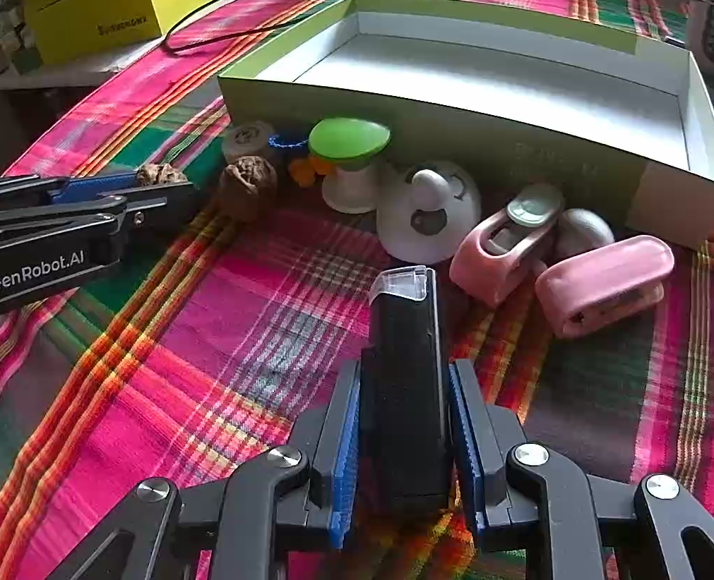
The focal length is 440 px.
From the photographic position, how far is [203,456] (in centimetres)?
12.6

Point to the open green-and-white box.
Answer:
(474, 100)

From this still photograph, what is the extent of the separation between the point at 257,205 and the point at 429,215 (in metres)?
0.071

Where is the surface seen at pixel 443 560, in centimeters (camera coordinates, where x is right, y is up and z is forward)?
(2.1, -7.2, 9.8)

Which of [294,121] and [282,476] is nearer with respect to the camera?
[282,476]

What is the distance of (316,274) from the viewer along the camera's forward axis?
0.162 m

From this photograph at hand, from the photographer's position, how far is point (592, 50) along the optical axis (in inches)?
8.45

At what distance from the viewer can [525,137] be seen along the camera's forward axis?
0.144 metres

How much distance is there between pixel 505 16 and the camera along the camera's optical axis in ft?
0.750

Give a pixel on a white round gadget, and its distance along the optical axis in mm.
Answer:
(429, 212), 148 mm

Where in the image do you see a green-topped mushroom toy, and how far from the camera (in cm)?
[348, 157], 15.4 cm

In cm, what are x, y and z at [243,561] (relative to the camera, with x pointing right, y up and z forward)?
(-1.8, -4.2, 5.6)

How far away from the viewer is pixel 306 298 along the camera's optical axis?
0.156 metres

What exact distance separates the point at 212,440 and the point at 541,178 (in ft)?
0.496

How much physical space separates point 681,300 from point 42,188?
10.68 inches

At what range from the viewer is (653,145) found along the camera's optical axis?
0.178 metres

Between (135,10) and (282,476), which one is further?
(135,10)

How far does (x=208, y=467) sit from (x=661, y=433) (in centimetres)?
14.1

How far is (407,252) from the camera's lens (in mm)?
152

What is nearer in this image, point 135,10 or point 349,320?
point 349,320
